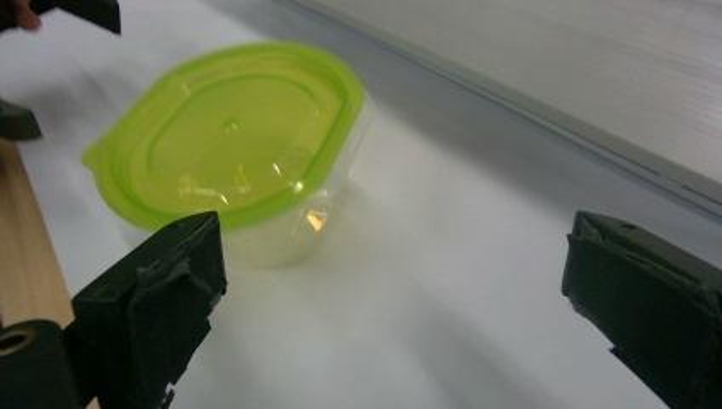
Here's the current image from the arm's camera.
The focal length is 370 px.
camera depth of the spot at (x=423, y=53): 9.3 inches.
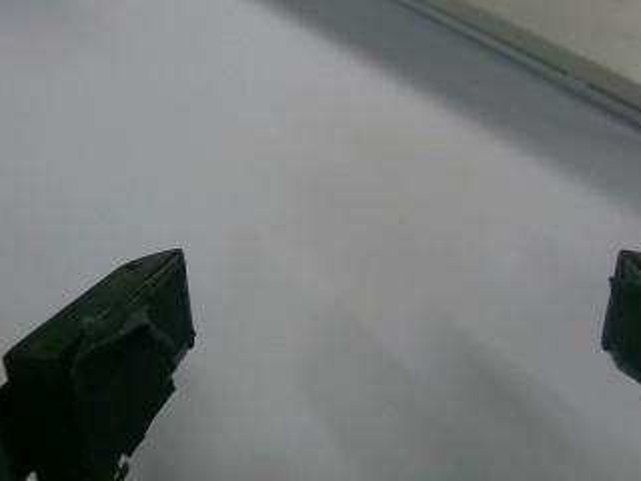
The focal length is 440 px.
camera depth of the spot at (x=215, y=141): 7.1 inches.
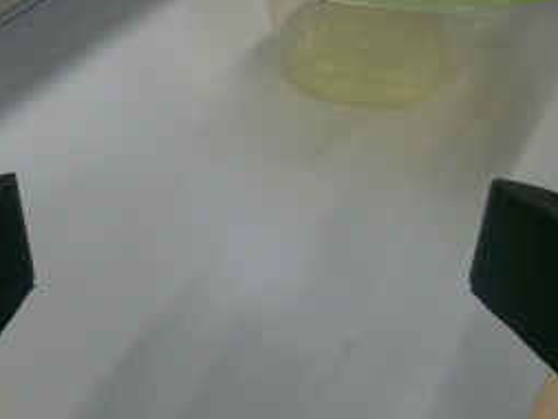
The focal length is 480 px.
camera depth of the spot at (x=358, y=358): 5.4 inches.
